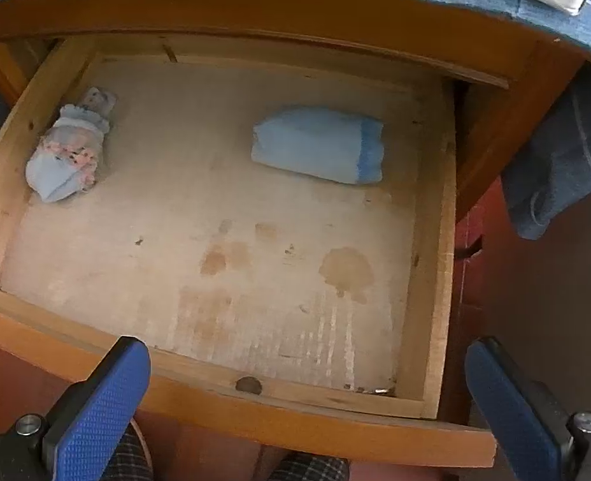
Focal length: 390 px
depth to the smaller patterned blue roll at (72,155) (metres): 0.28
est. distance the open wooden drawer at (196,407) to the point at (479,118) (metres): 0.22
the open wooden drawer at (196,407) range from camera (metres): 0.13
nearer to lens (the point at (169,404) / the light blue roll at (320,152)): point at (169,404)
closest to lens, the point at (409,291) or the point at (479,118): point at (479,118)
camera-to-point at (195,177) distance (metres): 0.30
